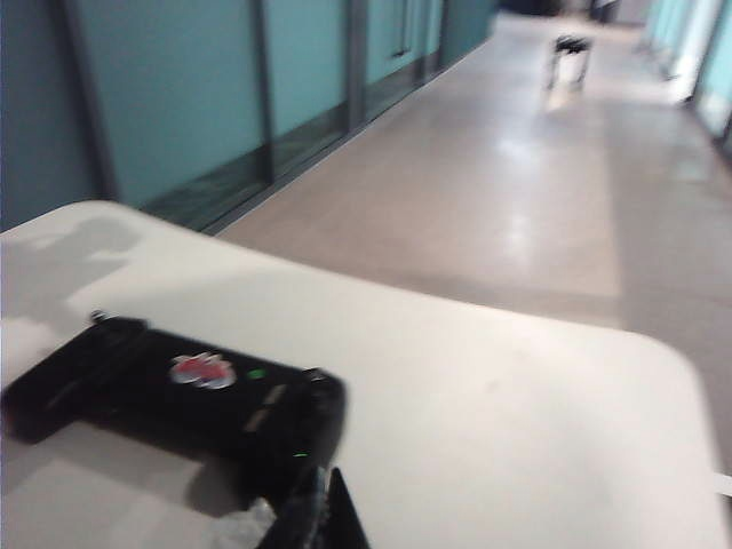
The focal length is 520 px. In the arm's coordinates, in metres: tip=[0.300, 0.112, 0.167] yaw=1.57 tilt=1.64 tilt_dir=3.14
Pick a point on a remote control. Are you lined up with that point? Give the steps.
Remote control: at (170, 382)
Going straight down, the gripper lands: below the picture
Offset right in the picture ≈ -0.127 m
Offset up in the picture ≈ 0.219 m
Picture right, in the arm's axes = (cos(yaw), sin(yaw)) = (cos(1.57), sin(1.57)) = (0.001, 1.000)
Picture up, in the arm's axes = (-sin(yaw), cos(yaw)) = (-1.000, 0.001)
Move = offset right × picture right + offset up × picture up = -0.127 × (0.001, 1.000) + 0.219 × (-1.000, 0.001) = (-0.219, -0.127) m
Target = tip + move = (0.300, 0.112) + (-0.219, -0.127) = (0.081, -0.015) m
Distance to move = √((-0.219)² + (-0.127)²) = 0.253 m
Lined up (within 0.02 m)? 0.253 ≥ 0.02, so no
